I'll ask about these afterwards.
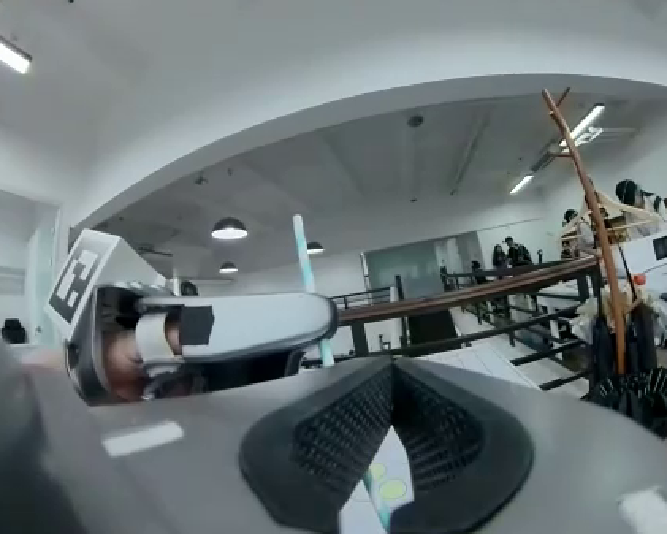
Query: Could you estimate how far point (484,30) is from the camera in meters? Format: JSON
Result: {"estimate_m": 0.91}
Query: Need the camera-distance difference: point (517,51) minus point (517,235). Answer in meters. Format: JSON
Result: {"estimate_m": -3.70}
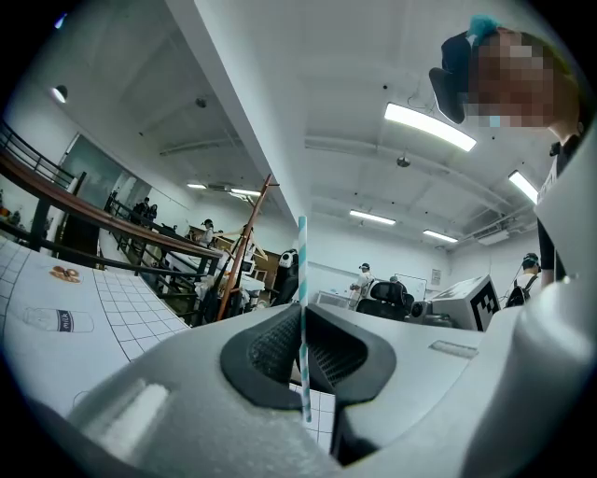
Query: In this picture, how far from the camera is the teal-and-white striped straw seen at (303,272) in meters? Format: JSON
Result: {"estimate_m": 0.10}
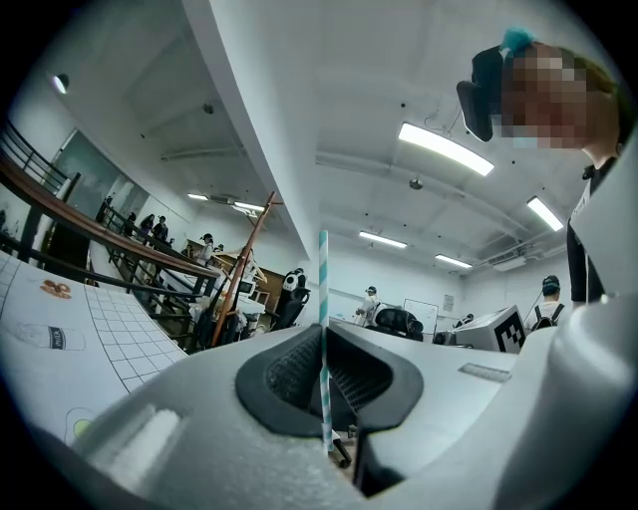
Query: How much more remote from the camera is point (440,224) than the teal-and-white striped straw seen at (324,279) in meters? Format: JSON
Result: {"estimate_m": 3.00}
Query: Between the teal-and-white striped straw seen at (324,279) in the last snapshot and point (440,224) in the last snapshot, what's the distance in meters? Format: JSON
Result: {"estimate_m": 4.26}
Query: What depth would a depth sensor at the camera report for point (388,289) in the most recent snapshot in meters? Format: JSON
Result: {"estimate_m": 4.37}
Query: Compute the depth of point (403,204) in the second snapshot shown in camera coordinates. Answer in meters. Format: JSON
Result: {"estimate_m": 3.29}
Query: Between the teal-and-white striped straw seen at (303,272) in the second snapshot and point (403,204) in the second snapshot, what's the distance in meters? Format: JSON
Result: {"estimate_m": 4.35}
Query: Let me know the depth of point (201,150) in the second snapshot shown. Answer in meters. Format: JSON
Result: {"estimate_m": 3.26}
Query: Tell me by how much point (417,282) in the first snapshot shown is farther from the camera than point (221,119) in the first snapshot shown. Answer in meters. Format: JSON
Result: {"estimate_m": 3.83}
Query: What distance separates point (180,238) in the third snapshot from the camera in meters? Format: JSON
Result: {"estimate_m": 4.85}
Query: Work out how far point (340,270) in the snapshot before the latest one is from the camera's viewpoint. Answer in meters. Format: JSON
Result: {"estimate_m": 4.28}
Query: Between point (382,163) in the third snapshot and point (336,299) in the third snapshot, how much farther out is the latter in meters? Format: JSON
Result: {"estimate_m": 2.09}
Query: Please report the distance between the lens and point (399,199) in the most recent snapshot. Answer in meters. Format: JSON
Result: {"estimate_m": 2.92}
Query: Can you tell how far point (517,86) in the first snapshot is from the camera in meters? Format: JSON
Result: {"estimate_m": 0.93}
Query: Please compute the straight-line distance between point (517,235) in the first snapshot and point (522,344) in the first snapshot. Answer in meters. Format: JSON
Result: {"estimate_m": 3.69}
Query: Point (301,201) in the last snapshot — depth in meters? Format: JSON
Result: {"estimate_m": 2.62}
